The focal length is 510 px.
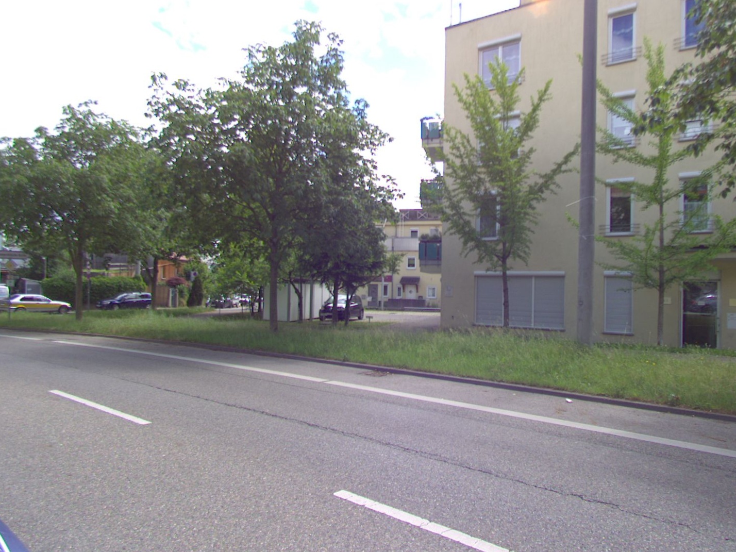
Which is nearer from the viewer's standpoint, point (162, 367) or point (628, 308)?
point (162, 367)

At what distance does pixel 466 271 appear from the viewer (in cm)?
2019

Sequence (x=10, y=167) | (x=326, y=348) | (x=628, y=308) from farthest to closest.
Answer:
(x=10, y=167) → (x=628, y=308) → (x=326, y=348)

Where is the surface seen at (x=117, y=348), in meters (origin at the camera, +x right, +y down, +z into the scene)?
(-6.74, 1.91, 14.38)

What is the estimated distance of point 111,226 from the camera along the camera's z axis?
22158 millimetres

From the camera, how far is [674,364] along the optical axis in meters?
8.39

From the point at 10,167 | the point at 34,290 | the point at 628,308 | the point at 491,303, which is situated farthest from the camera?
the point at 34,290

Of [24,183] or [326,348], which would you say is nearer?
[326,348]

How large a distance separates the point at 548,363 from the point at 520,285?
10.4m

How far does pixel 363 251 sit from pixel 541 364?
5849 mm

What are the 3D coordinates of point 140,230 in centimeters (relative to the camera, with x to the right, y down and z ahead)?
(-895, -174, 2099)

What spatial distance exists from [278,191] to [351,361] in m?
6.11

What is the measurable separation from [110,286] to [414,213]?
2802 centimetres

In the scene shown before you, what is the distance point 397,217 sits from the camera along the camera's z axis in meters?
13.4

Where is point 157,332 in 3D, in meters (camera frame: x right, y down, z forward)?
(-6.72, 1.78, 17.05)

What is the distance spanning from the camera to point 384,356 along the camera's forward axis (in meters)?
10.8

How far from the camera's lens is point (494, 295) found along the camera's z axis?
19.6 m

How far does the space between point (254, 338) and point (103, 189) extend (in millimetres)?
12995

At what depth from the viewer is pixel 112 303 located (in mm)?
39603

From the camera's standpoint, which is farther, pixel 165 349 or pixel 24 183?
pixel 24 183

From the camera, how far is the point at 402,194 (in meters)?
14.5

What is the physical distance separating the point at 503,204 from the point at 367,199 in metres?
4.85

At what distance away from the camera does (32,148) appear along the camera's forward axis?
2068 cm
